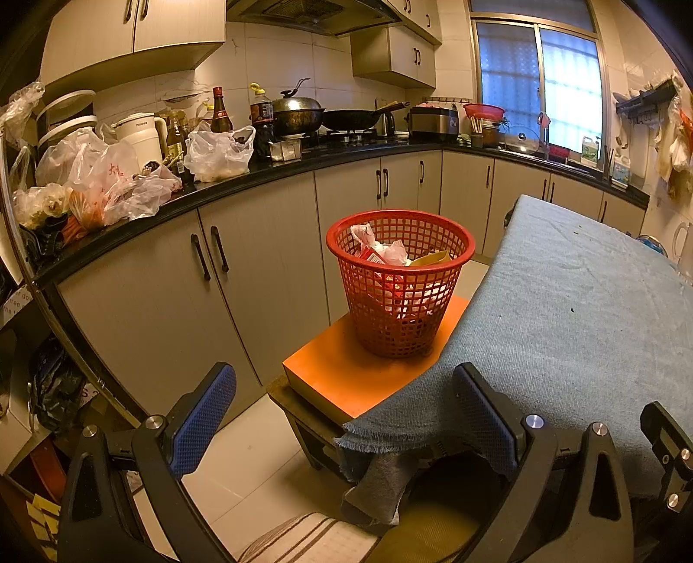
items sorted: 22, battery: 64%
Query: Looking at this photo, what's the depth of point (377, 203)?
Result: approximately 111.6 cm
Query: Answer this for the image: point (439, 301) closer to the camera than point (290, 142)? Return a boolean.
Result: true
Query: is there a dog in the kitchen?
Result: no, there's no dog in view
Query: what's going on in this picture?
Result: it's a wide view of a home kitchen from a gripper camera, with a red plastic basket in the middle and a cluttered counter along the wall.
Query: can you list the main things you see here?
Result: there's a red basket, a table with a blue-grey cloth, cabinets, plastic bags, bottles, pans on a stove and a window.
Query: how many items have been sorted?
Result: 22 items
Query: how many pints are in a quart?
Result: 2 pints
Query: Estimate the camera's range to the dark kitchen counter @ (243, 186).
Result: approximately 60.7 cm
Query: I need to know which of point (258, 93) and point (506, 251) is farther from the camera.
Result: point (258, 93)
